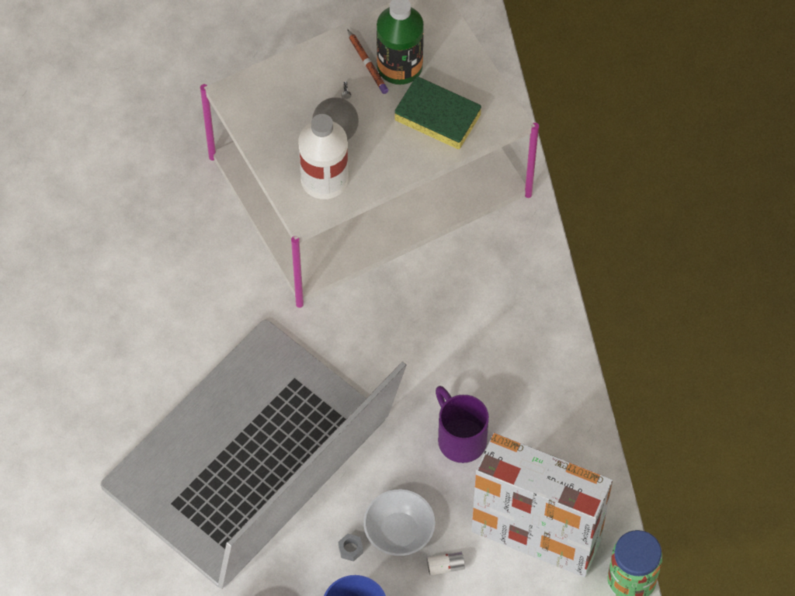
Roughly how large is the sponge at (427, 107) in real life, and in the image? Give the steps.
True size ≈ 11.2 cm
Edge pixels: (403, 96), (472, 128)
Size in the image = √((472 - 403)² + (128 - 96)²) = 76 px
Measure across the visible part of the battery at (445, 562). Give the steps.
True size ≈ 5.0 cm
Edge pixels: (428, 566), (463, 560)
Size in the image = √((463 - 428)² + (566 - 560)²) = 36 px
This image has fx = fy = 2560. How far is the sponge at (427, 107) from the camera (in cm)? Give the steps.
Distance = focal length · true size / size in the image = 2560 · 11.2 / 76 = 377.3 cm
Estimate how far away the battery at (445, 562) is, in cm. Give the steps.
Distance = focal length · true size / size in the image = 2560 · 5.0 / 36 = 355.6 cm
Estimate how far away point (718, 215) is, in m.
4.797
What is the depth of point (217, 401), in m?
3.711
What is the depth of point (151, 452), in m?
3.674
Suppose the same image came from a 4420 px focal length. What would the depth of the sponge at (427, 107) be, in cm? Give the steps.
Distance = focal length · true size / size in the image = 4420 · 11.2 / 76 = 651.4 cm
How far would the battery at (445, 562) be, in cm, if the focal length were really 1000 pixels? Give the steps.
Distance = focal length · true size / size in the image = 1000 · 5.0 / 36 = 138.9 cm
